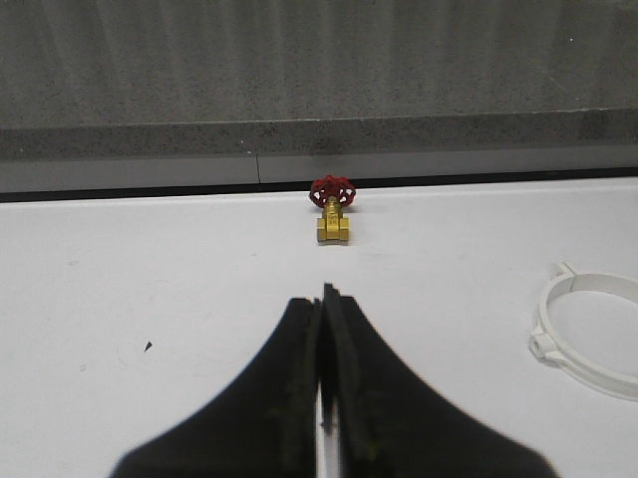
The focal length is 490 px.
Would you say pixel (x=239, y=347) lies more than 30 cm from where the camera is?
yes
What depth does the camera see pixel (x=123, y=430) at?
35.7 cm
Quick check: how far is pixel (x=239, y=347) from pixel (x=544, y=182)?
41.5 cm
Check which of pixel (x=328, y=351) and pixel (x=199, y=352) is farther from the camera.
pixel (x=199, y=352)
